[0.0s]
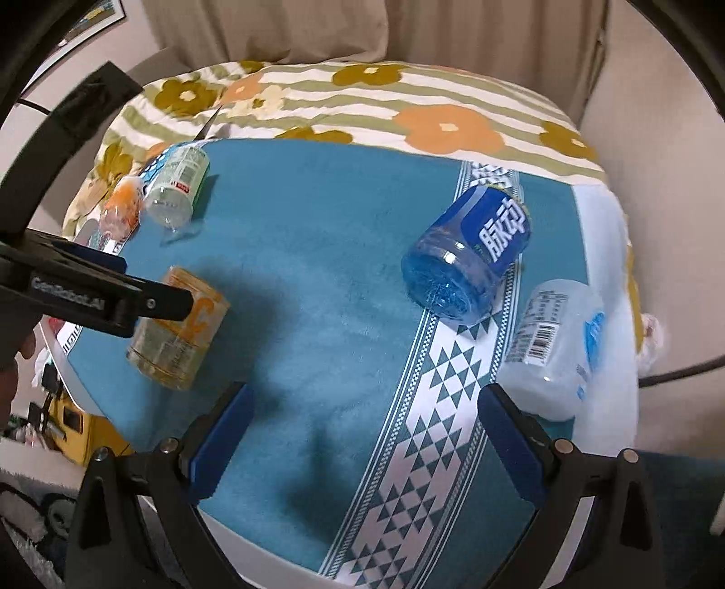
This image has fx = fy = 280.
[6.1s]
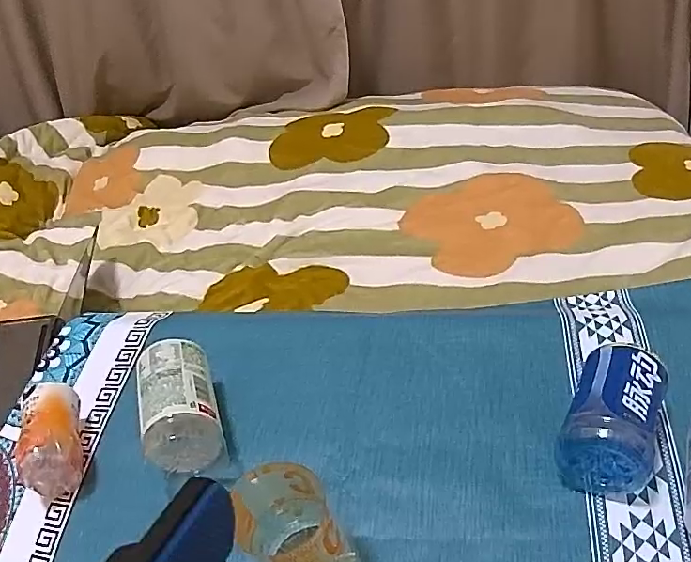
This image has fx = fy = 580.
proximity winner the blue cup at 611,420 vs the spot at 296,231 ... The blue cup at 611,420.
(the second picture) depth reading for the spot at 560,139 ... 1.094 m.
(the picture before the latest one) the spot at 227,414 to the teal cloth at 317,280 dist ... 0.150 m.
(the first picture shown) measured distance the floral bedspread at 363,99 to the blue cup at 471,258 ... 0.805 m.
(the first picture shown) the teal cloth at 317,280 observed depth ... 0.221 m.
